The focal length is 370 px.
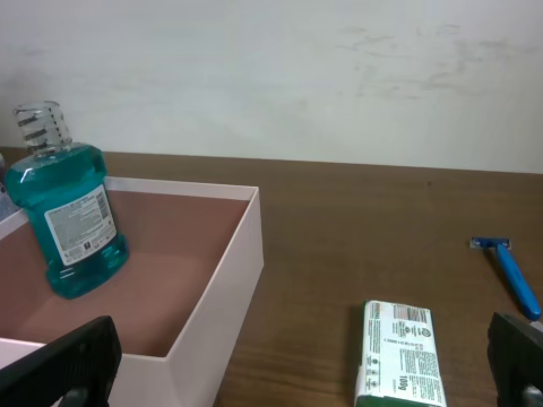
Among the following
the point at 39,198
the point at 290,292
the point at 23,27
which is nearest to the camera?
the point at 39,198

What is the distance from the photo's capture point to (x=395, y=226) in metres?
0.449

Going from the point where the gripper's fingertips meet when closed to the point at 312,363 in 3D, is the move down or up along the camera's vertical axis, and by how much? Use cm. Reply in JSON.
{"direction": "down", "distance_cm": 9.0}

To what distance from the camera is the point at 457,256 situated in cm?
39.2

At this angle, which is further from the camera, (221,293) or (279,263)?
(279,263)

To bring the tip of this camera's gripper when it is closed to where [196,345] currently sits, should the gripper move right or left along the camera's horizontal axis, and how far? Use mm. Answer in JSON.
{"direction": "left", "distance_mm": 50}

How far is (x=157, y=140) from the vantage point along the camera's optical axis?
67.3cm

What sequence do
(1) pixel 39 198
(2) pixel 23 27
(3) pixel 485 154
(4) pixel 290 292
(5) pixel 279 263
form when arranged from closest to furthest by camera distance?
(1) pixel 39 198
(4) pixel 290 292
(5) pixel 279 263
(3) pixel 485 154
(2) pixel 23 27

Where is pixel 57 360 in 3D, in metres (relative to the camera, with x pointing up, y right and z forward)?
(-0.031, -0.042, 0.075)

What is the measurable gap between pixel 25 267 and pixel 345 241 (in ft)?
1.036

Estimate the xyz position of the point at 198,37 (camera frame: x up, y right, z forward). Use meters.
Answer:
(0.257, -0.112, 0.574)

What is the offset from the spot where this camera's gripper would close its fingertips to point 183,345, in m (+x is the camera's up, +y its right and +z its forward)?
(-0.042, -0.053, 0.106)

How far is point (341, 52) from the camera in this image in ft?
1.793

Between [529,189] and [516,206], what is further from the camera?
[529,189]

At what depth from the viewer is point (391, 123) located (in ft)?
1.909

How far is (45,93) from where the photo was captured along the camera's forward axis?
2.195 feet

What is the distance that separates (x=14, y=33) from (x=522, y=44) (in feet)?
2.587

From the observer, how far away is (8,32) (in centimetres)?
62.6

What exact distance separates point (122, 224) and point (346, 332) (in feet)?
0.841

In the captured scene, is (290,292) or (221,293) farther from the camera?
(290,292)

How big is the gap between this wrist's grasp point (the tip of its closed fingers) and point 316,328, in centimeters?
23.4

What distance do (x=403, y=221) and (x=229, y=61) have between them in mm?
362

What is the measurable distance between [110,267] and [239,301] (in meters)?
0.152

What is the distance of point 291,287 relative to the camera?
0.360 metres

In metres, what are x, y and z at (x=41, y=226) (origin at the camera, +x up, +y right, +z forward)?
(-0.020, -0.195, 0.323)

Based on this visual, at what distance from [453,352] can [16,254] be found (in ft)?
1.214

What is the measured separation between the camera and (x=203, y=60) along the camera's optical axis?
23.18 inches
